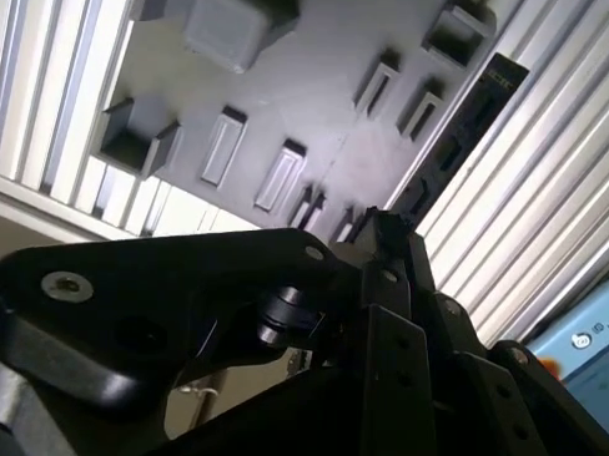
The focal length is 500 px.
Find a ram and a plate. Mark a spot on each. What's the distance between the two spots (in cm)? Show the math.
Ram: pixel (467, 128), depth: about 14.5 cm
Plate: pixel (316, 70), depth: about 33.4 cm
Gap across the image: about 11.5 cm
Depth gap = 33.4 - 14.5 = 18.9 cm
Total distance = sqrt(gap across the image^2 + depth gap^2) = sqrt(11.5^2 + 18.9^2) = 22.1 cm
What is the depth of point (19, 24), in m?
0.321
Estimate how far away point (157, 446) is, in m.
0.067
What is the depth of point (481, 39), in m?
0.295
